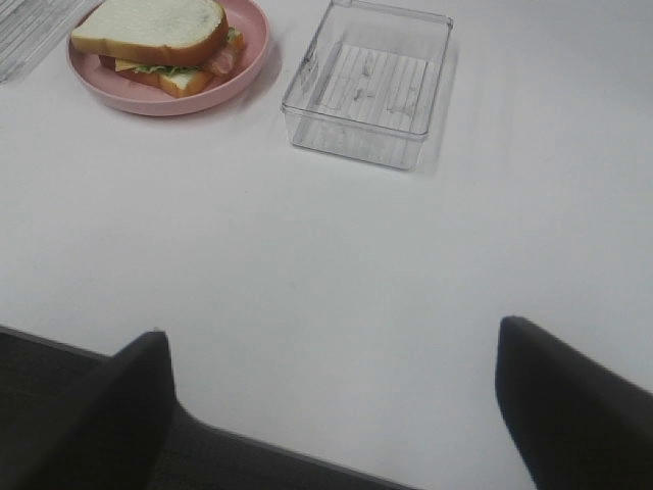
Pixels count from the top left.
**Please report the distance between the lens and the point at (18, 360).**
Approximately 35.1 centimetres.

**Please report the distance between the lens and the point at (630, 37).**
Approximately 59.8 centimetres.

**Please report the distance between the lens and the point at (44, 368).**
Approximately 34.8 centimetres.

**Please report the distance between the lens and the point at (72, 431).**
Approximately 7.7 centimetres.

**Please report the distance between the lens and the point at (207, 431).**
Approximately 33.0 centimetres.

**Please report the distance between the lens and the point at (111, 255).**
Approximately 40.4 centimetres.

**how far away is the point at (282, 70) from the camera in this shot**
Approximately 54.6 centimetres.

